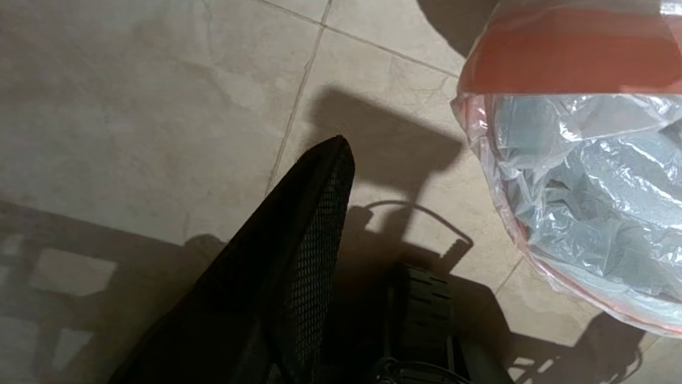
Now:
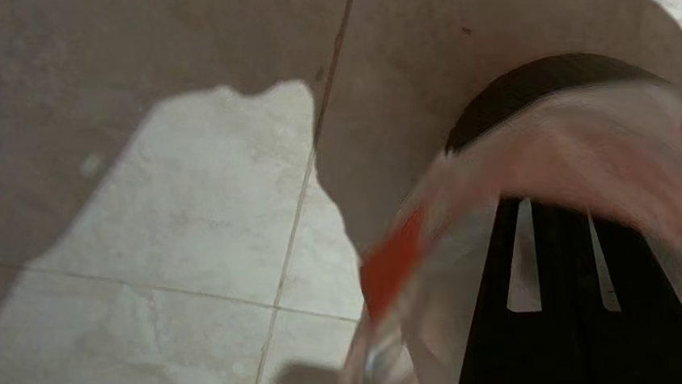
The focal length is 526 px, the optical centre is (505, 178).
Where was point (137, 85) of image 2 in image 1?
out of view
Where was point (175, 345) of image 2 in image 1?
[225, 48]
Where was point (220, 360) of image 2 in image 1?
[265, 72]
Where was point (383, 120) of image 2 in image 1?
out of view
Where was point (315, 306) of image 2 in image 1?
[359, 30]
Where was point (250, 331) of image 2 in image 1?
[296, 46]
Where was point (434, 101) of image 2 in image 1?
out of view
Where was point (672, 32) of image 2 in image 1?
out of view
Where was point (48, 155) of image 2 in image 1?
out of view
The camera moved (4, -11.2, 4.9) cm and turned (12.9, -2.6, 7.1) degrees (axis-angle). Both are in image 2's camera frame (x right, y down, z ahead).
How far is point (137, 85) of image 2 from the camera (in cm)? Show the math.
Match in image 1: out of view, so can't triangulate
Depth ≈ 33.0 cm
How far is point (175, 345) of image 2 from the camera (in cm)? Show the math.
Match in image 1: (225, 48)
Lens distortion: small
Corrected for the turn = (225, 48) rotated by (-12.9, 2.6, -7.1) degrees = (255, 202)
Shift in y = 202 - 345 = -143 px
Pixels from centre = 202 - 178 = 24 px
Depth = (focal length × move down - pixels from centre × move ahead) / shift = (526 × (-11.2) - 24 × 4.9) / (-143) = (-5891.2 - 117.6) / (-143) = -6008.8 / (-143) = 42.0 cm
